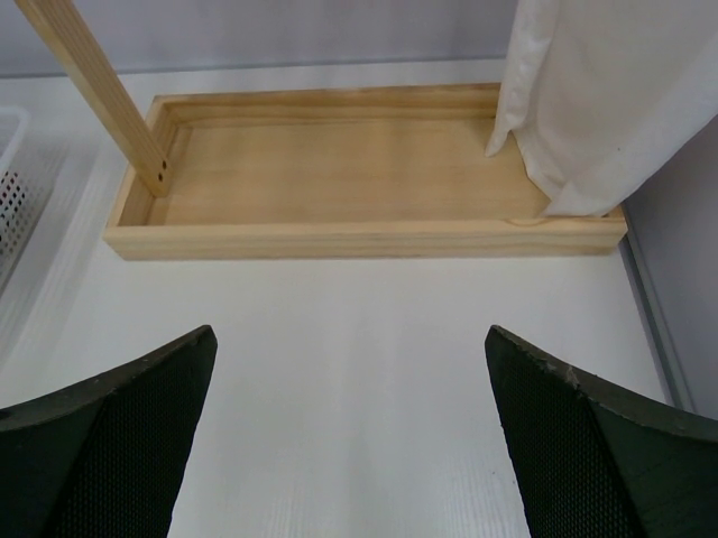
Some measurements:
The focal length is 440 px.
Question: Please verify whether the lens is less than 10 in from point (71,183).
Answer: no

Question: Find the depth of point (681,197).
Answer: 17.0 in

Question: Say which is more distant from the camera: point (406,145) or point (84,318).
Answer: point (406,145)

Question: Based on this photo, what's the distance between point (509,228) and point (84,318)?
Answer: 18.9 in

